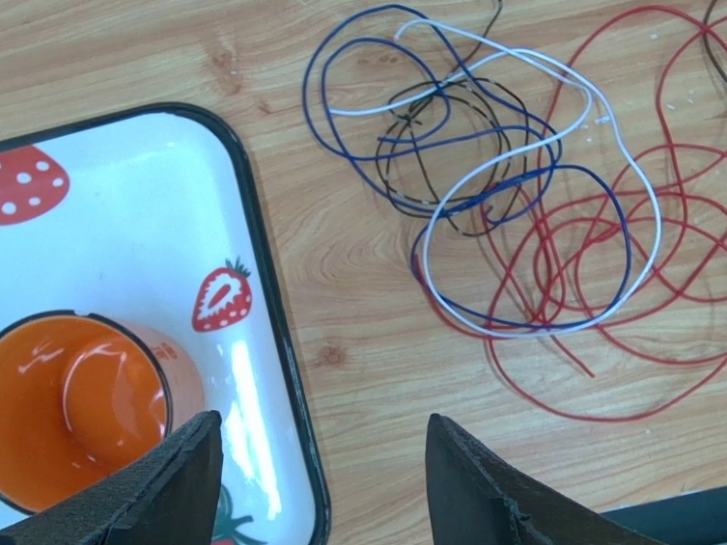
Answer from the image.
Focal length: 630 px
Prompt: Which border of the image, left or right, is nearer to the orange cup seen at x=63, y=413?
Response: left

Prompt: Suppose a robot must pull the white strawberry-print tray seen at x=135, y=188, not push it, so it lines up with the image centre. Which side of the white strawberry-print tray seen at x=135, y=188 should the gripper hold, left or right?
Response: right

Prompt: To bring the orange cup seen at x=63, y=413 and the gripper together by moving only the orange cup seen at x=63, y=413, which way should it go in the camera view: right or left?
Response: right

